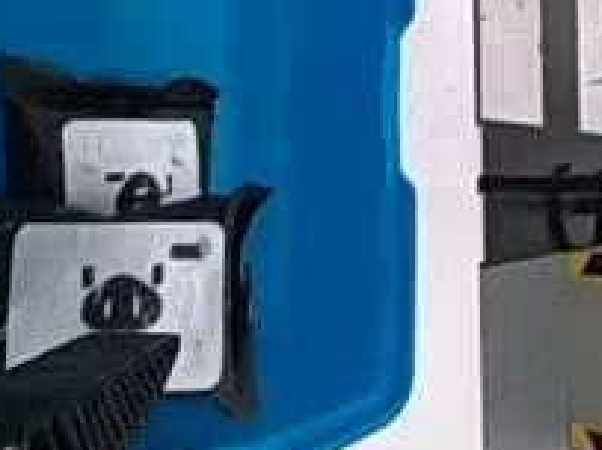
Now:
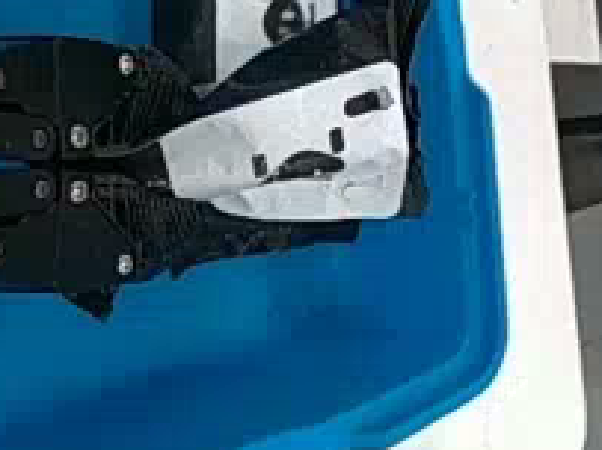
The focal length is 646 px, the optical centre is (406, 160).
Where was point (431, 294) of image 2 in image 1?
[354, 343]
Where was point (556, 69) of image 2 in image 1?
[496, 130]
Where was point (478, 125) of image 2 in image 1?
[405, 210]
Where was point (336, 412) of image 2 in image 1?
[269, 433]
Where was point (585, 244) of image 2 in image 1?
[512, 296]
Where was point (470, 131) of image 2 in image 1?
[397, 214]
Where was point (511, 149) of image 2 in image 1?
[437, 219]
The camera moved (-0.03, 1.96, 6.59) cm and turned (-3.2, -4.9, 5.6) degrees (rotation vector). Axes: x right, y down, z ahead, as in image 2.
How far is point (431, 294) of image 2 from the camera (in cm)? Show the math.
Match in image 1: (354, 343)
Lens distortion: small
With the camera's turn undone = (354, 343) rotated by (3.2, 4.9, -5.6) degrees = (426, 306)
Disparity in y = 306 - 294 = 12 px
Pixels from centre = 306 - 160 = 146 px
Depth = (focal length * move down - pixels from centre * move ahead) / disparity = (646 * 1.96 - 146 * 6.59) / 12 = (1266.16 - 962.14) / 12 = 304.02 / 12 = 25.3 cm
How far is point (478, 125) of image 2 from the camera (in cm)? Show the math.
Match in image 1: (405, 210)
Lens distortion: small
With the camera's turn undone = (405, 210) rotated by (3.2, 4.9, -5.6) degrees = (463, 171)
Disparity in y = 171 - 125 = 46 px
Pixels from centre = 171 - 160 = 11 px
Depth = (focal length * move down - pixels from centre * move ahead) / disparity = (646 * 1.96 - 11 * 6.59) / 46 = (1266.16 - 72.49) / 46 = 1193.67 / 46 = 25.9 cm
